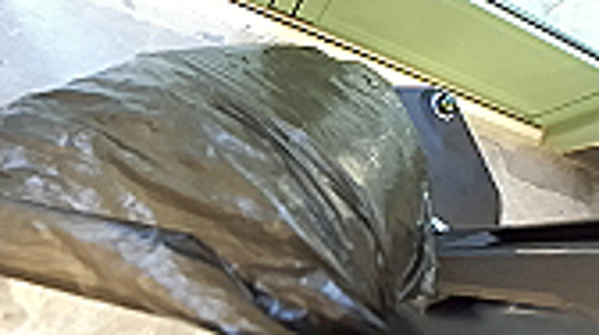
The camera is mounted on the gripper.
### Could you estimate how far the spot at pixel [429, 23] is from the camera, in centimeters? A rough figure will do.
85 centimeters

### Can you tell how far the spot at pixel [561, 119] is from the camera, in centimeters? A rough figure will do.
117 centimeters

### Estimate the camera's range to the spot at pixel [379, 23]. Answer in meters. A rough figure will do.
0.87 meters

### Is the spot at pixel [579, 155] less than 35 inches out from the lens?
no

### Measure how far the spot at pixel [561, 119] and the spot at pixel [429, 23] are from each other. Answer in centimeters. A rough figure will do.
71 centimeters

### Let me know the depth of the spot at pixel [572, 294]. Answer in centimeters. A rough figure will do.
18 centimeters

